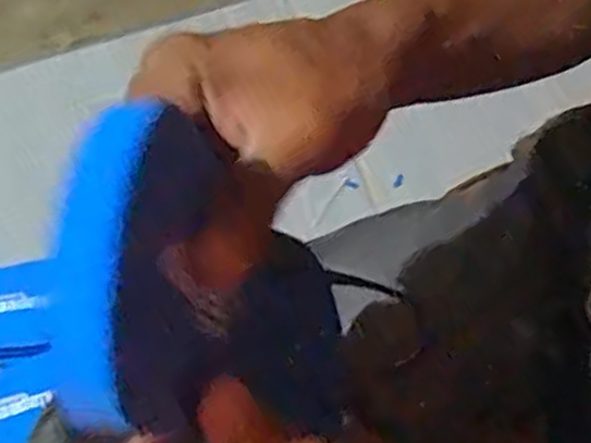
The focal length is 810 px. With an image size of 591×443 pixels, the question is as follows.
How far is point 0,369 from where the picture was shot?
26.60 inches

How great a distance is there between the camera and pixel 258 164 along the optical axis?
22.7 cm

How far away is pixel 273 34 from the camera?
0.244 metres

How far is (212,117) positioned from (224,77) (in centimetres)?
1.2

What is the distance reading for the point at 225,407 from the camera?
0.212 m

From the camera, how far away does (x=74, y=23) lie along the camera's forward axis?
101.1 cm

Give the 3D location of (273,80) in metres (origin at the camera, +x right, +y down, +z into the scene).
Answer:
(-0.006, -0.041, 0.235)

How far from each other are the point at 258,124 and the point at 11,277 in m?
0.538

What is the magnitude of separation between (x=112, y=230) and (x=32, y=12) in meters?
0.941

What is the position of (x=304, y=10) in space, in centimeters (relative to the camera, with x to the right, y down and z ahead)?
(0.9, -22.9, 86.4)

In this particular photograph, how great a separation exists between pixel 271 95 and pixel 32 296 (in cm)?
51.9

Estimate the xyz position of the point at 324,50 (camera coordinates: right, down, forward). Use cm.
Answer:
(0.9, -5.2, 24.4)

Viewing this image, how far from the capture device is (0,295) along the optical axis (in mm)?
699

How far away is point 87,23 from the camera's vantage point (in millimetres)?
1011

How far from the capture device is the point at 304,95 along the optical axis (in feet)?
0.768

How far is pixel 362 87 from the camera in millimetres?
239
